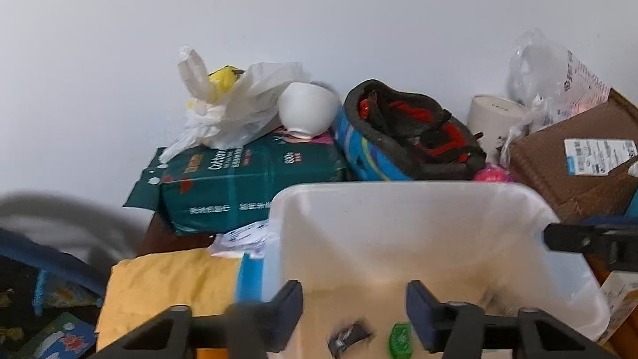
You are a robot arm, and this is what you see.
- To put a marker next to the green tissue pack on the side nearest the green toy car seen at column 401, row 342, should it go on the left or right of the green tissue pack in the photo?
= right
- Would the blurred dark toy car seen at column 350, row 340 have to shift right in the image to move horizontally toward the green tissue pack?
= no
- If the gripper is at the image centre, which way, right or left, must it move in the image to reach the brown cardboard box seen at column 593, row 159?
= right
